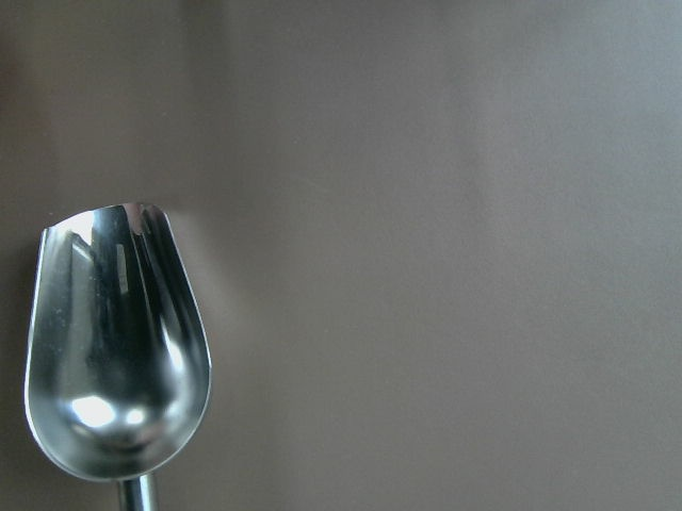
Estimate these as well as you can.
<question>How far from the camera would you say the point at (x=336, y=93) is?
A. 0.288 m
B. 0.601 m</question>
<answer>A</answer>
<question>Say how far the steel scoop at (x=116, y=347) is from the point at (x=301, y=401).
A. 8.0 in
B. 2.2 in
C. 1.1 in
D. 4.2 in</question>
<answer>D</answer>
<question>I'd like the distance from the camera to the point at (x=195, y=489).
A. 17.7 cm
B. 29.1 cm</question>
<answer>B</answer>
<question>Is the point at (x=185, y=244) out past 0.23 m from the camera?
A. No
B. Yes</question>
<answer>B</answer>
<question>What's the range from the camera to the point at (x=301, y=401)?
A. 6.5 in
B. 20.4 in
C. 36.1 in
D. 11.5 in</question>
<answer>D</answer>
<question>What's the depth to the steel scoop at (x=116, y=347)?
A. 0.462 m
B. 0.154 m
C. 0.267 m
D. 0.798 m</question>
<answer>C</answer>
